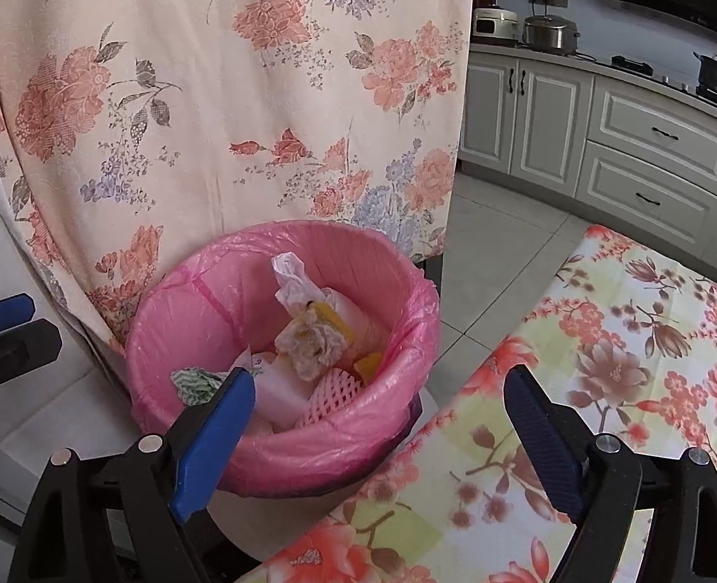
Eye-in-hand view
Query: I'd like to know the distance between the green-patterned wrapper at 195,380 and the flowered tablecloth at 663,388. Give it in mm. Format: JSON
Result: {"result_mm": 431}
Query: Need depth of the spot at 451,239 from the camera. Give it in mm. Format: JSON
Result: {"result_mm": 1468}
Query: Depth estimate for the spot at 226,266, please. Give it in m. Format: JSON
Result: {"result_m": 0.34}
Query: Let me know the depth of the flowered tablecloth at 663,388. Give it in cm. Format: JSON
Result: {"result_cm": 22}
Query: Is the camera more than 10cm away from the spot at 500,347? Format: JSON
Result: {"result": true}
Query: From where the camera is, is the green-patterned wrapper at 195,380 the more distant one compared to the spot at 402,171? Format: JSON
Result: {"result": false}
